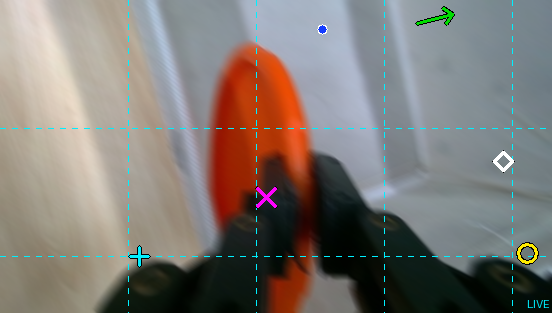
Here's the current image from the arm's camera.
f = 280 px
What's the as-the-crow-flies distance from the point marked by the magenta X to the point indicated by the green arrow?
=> 30.6 centimetres
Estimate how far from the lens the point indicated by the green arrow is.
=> 27.7 centimetres
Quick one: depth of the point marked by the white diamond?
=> 26.4 centimetres
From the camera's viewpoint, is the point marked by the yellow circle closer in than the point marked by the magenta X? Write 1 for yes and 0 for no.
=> 0
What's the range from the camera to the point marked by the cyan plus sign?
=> 28.3 centimetres
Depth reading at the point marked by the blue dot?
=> 32.0 centimetres
